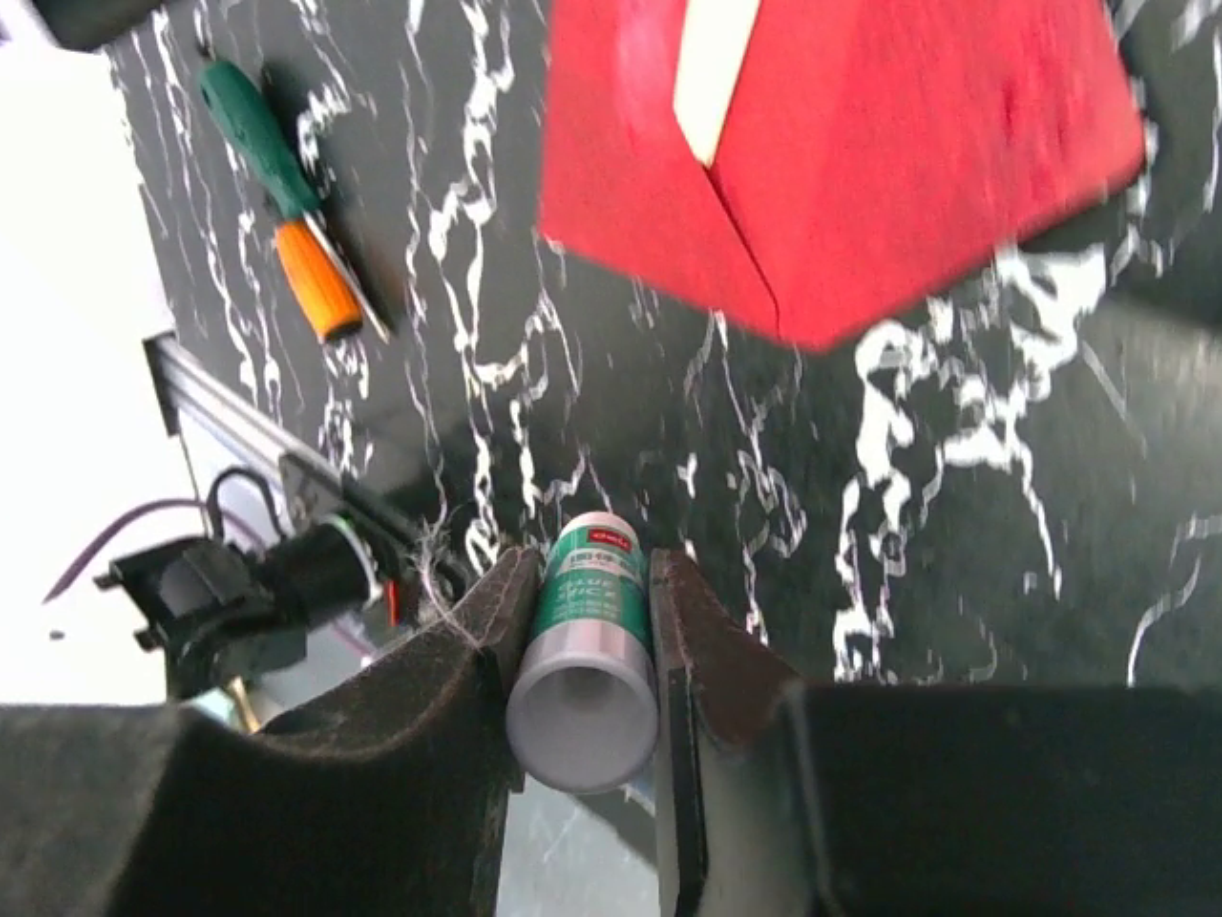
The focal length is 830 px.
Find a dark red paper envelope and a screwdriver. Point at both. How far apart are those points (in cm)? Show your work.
Dark red paper envelope: pixel (936, 125), depth: about 20.8 cm
Screwdriver: pixel (329, 295), depth: about 41.9 cm
Difference in the image plane: about 23.2 cm
Depth difference = 41.9 - 20.8 = 21.1 cm
Straight-line distance = sqrt(difference in the image plane^2 + depth difference^2) = sqrt(23.2^2 + 21.1^2) = 31.4 cm
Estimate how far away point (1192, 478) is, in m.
0.202
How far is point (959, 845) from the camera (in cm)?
3.0
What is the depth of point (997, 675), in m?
0.261
